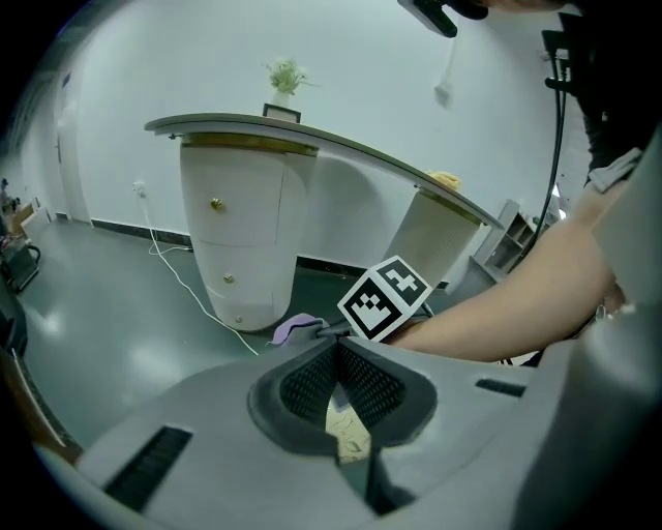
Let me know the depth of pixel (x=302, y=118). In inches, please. 22.3 inches.
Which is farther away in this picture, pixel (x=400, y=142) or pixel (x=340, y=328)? Pixel (x=400, y=142).
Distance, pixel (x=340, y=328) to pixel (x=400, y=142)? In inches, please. 35.5 inches.
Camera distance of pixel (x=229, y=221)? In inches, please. 12.5 inches.
